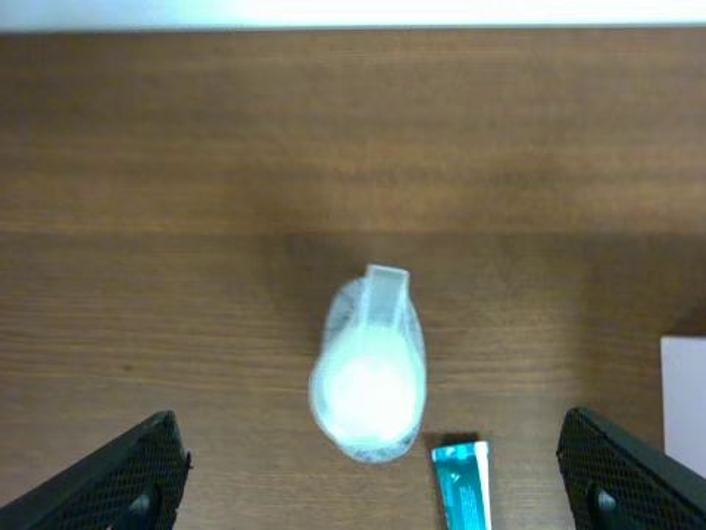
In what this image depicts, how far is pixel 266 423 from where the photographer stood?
0.313m

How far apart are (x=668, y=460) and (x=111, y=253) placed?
1.130ft

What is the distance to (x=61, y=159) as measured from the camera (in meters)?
0.348

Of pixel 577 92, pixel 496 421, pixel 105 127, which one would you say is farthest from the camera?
pixel 105 127

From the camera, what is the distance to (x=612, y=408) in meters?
0.295

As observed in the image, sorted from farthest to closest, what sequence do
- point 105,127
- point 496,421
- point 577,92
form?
point 105,127
point 577,92
point 496,421

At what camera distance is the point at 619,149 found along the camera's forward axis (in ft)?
1.030

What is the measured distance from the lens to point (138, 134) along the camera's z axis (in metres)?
0.345

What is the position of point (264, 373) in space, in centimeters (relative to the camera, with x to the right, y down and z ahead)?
(-5.8, 7.1, 31.7)

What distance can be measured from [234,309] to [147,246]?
76mm

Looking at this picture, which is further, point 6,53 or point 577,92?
point 6,53

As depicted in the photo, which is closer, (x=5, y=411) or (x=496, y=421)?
(x=496, y=421)

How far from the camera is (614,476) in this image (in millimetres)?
74

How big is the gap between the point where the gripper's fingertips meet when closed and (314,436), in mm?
230

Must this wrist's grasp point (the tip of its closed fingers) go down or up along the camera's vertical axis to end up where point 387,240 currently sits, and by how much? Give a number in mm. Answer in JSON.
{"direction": "up", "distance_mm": 50}

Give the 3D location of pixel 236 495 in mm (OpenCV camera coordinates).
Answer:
(-75, 148, 310)

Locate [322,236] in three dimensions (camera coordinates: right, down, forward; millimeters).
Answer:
(-20, -19, 325)

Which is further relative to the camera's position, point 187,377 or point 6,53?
point 6,53

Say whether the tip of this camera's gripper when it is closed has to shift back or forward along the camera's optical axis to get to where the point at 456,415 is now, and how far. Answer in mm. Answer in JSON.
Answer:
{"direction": "forward", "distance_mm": 208}

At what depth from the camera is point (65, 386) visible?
328 millimetres

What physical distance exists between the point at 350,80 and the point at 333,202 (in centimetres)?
8.9

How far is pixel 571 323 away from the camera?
304mm

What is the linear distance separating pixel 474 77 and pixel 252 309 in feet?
0.726

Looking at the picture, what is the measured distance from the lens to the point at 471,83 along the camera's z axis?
1.077ft

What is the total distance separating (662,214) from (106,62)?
0.404 metres

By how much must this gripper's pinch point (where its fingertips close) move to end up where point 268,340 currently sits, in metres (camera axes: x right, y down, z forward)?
(-0.060, 0.016, 0.225)

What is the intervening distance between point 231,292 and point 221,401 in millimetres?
72
